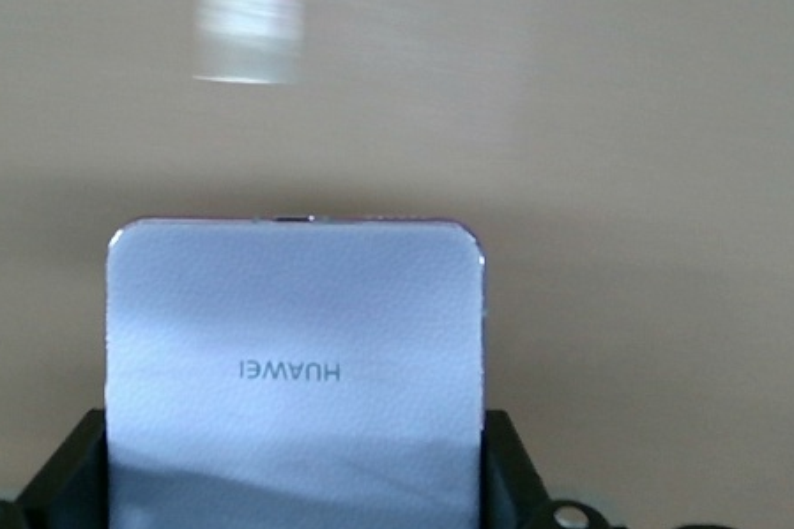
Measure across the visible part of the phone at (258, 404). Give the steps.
Actual size ≈ 7.2 cm
Endpoints: (106, 404), (481, 404)
Size in the image = 481 − 106 = 375 px
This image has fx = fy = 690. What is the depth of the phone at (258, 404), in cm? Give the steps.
Depth = focal length × actual size / size in the image = 690 × 7.2 / 375 = 13.2 cm
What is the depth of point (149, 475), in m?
0.131
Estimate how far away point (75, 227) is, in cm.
23.2
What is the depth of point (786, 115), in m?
0.227
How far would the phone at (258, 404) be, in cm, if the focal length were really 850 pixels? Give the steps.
Depth = focal length × actual size / size in the image = 850 × 7.2 / 375 = 16.3 cm
